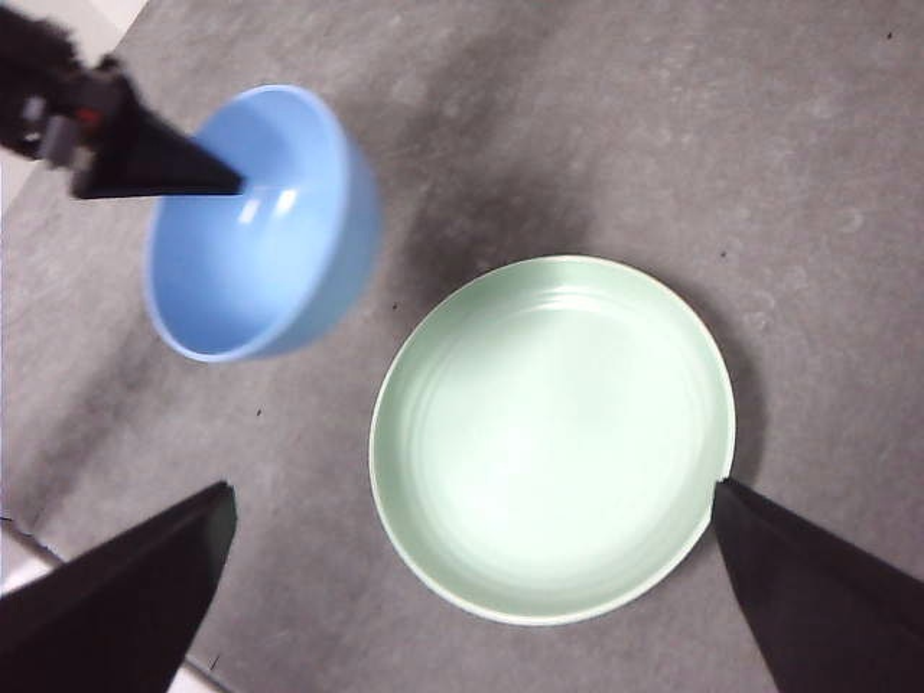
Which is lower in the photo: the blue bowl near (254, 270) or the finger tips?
The finger tips.
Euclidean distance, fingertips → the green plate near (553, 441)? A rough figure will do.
9 in.
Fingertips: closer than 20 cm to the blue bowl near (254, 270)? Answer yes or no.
No.
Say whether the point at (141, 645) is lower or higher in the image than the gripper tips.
Lower.
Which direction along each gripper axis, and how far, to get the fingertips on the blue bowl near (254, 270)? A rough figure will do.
5 in to the left, then 1 in down, then 10 in forward.
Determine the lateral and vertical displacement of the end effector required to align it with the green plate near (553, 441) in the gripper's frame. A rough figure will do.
2 in to the right, then 4 in down.
